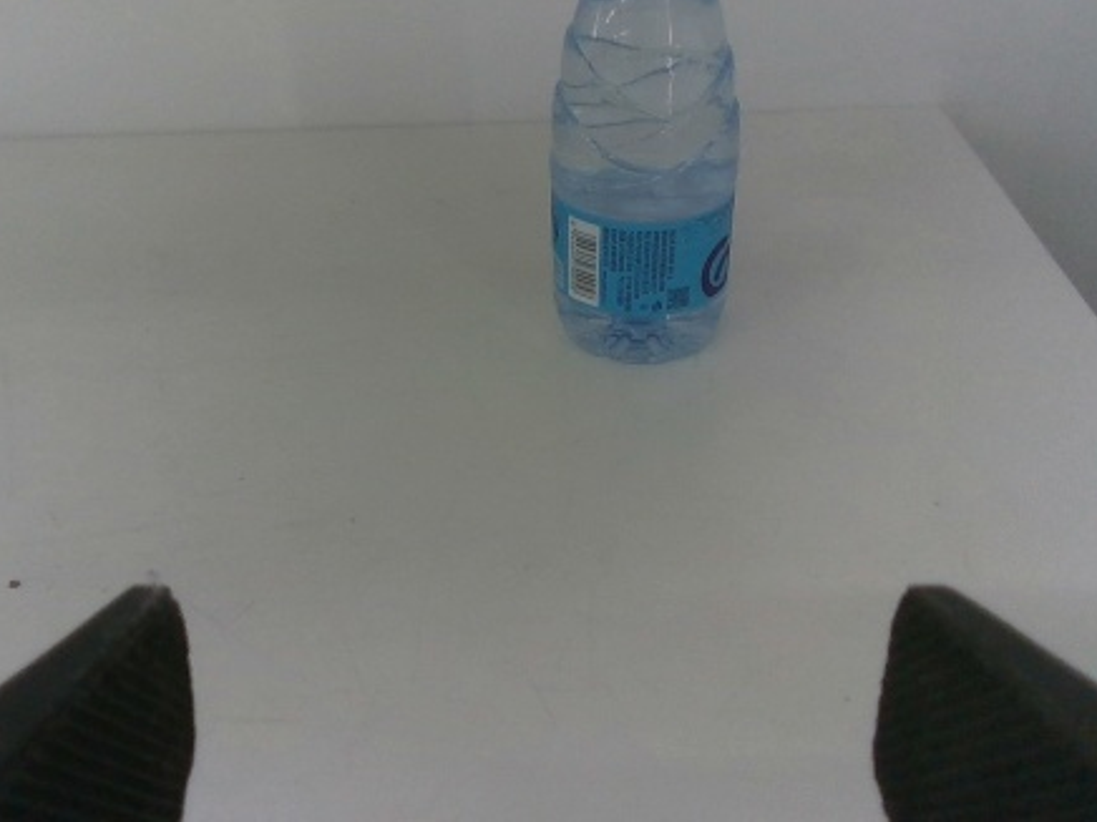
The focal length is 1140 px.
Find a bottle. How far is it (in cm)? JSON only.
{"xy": [645, 101], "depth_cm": 36.4}
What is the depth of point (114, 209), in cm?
54.9
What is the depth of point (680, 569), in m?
0.341
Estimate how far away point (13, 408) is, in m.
0.422
